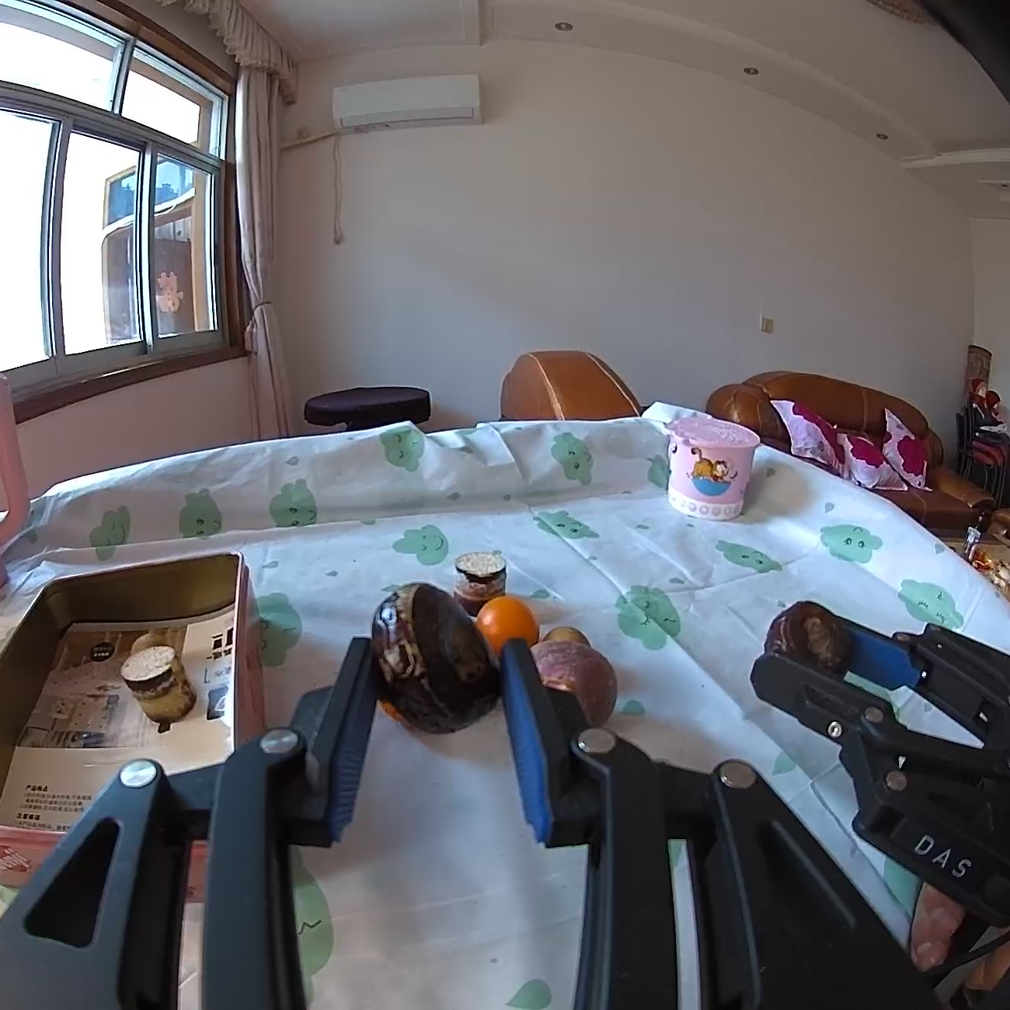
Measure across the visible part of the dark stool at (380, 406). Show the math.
Actual size ≈ 57.5 cm
Edges: (303, 413), (430, 403)
Size in pixels = √((430 - 303)² + (413 - 403)²) = 127 px
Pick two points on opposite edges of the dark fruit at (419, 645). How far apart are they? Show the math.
Actual size ≈ 3.7 cm
Edges: (393, 593), (460, 728)
Size in pixels = √((460 - 393)² + (728 - 593)²) = 151 px
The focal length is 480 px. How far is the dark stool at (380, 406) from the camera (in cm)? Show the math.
Distance = focal length · actual size / size in pixels = 480 · 57.5 / 127 = 217.3 cm
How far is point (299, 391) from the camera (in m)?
2.497
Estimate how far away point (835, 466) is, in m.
1.628
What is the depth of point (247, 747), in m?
0.073
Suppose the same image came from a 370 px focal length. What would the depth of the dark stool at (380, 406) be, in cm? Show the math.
Distance = focal length · actual size / size in pixels = 370 · 57.5 / 127 = 167.5 cm
